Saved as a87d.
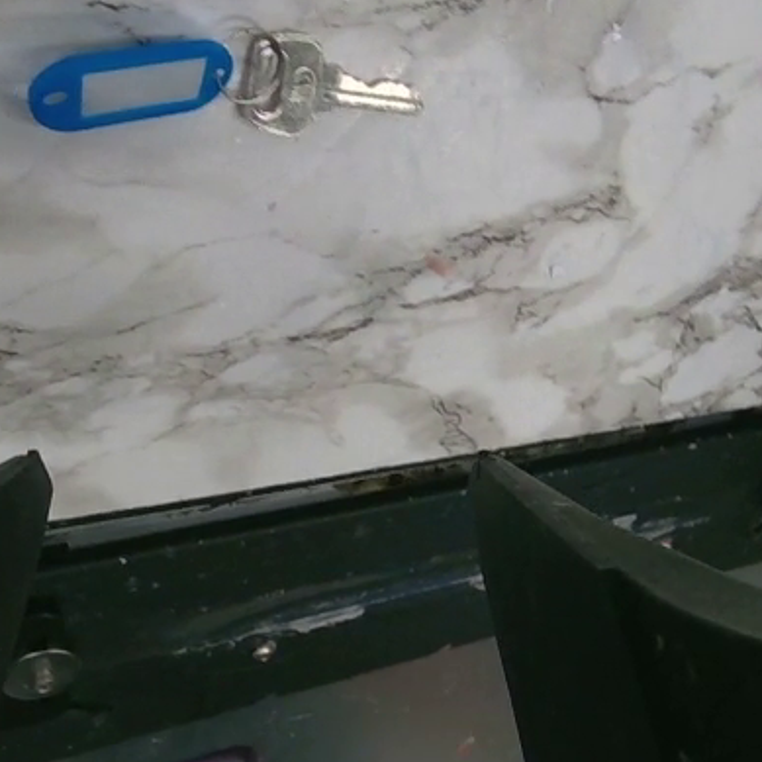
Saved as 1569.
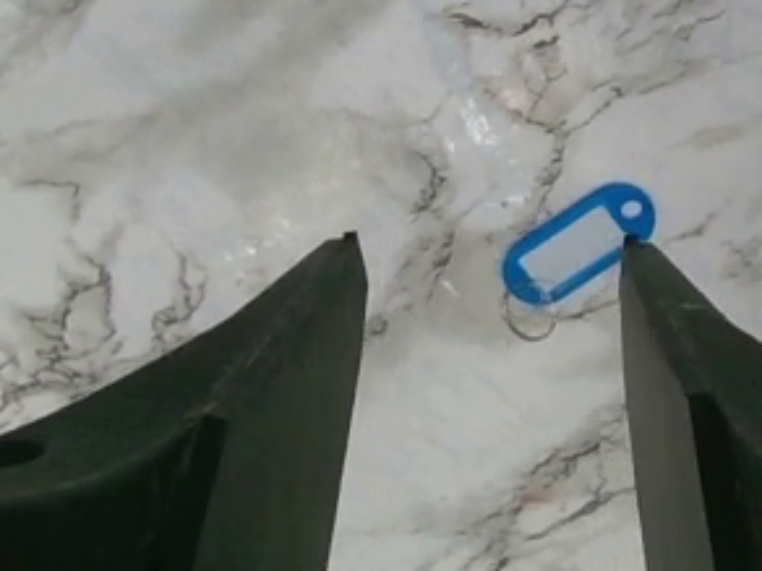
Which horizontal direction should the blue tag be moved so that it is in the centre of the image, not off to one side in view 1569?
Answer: Left.
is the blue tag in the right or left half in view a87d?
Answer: Left.
